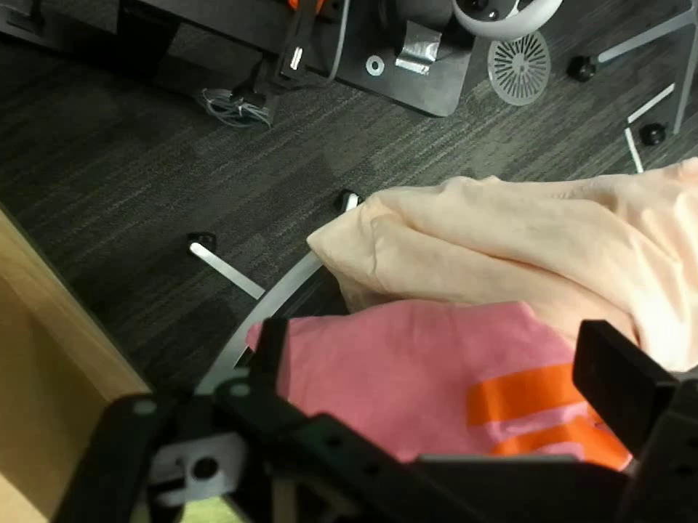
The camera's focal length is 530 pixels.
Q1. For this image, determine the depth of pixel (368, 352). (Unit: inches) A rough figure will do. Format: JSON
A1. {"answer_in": 12}

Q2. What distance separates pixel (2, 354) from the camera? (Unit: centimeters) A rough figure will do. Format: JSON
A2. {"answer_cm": 35}

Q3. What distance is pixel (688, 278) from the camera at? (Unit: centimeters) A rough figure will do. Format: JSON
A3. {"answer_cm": 30}

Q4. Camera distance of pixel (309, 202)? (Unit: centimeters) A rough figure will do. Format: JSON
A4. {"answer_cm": 135}

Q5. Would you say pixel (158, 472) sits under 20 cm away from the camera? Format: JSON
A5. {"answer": true}

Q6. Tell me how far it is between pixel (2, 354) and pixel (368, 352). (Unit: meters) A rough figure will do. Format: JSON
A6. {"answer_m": 0.25}

